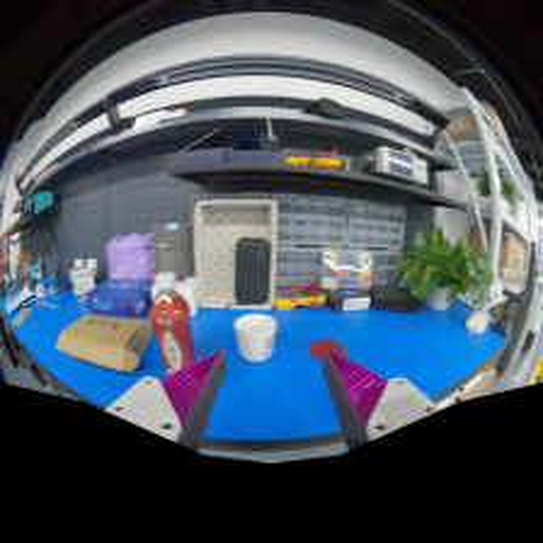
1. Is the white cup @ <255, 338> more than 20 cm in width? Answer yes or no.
No.
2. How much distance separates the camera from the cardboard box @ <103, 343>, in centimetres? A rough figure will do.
32
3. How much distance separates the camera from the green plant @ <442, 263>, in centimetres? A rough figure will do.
57
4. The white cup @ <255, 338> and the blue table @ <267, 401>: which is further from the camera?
white cup
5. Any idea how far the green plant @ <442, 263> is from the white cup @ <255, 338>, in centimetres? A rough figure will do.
68
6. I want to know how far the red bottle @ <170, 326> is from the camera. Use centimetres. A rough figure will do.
28
